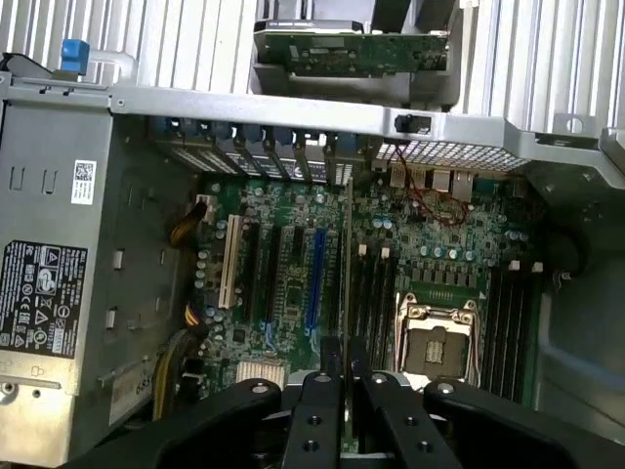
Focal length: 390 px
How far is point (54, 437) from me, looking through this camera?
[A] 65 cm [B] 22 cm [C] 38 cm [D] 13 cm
B
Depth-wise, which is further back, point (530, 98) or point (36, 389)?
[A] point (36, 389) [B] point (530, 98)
B
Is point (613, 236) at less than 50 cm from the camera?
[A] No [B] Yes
B
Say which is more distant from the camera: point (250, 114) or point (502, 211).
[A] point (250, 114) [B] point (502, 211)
B
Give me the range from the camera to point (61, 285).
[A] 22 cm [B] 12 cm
A
